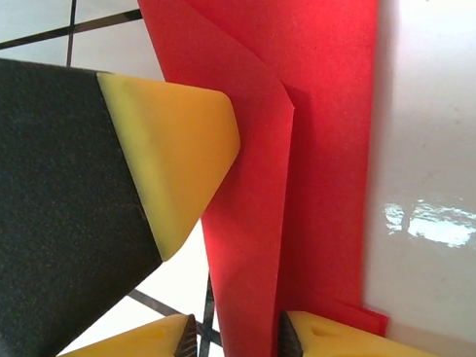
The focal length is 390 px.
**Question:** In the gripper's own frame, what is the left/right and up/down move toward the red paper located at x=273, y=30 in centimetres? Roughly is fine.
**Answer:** Right: 1 cm, up: 7 cm.

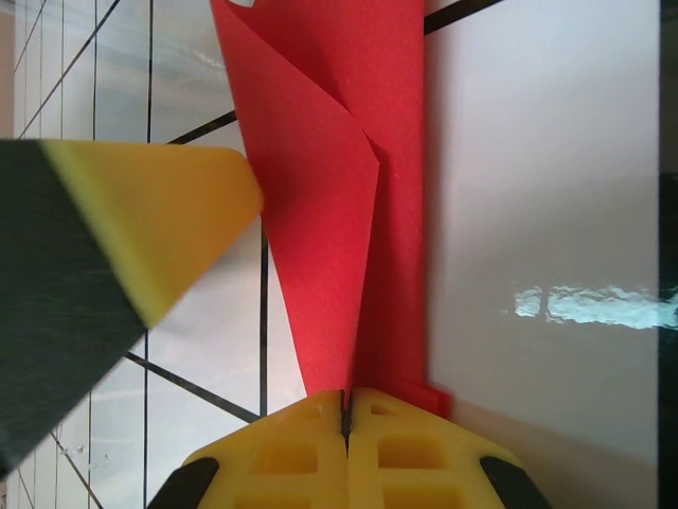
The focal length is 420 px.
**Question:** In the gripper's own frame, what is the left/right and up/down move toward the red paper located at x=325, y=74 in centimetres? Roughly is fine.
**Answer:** Left: 1 cm, up: 7 cm.

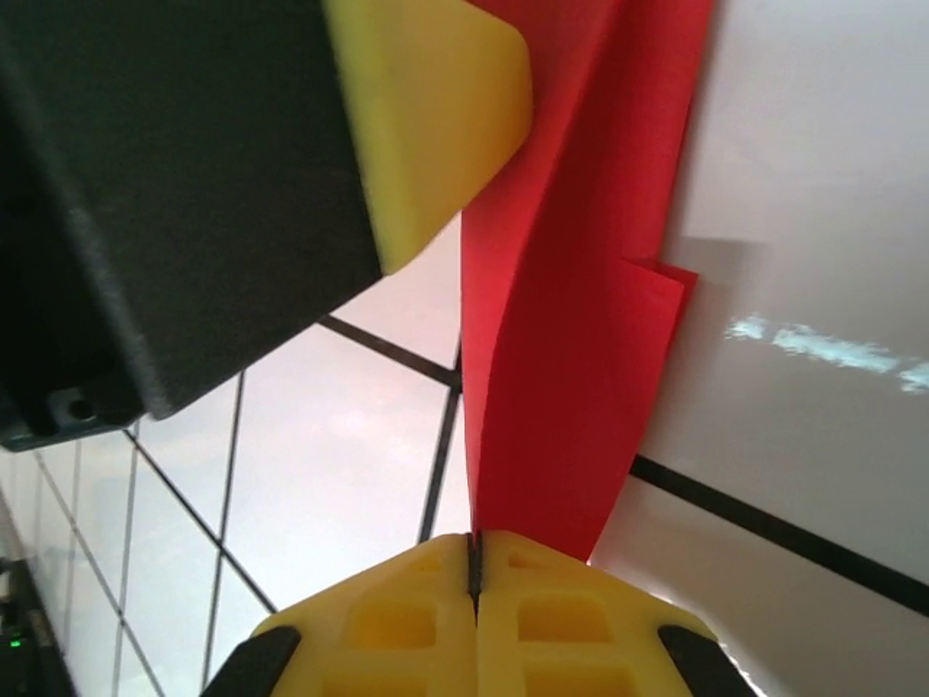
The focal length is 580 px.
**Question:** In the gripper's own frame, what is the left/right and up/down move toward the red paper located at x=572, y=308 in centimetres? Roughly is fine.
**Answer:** Right: 2 cm, up: 4 cm.

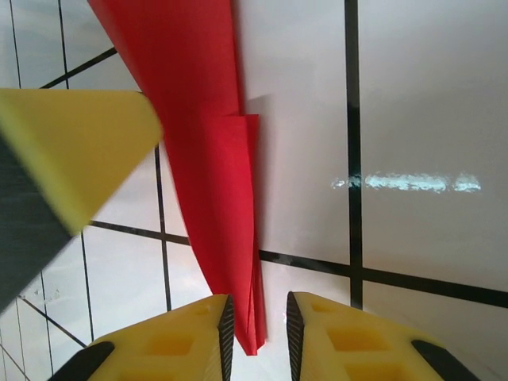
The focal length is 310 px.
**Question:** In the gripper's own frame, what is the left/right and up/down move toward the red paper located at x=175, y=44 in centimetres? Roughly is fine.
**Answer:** Left: 3 cm, up: 7 cm.

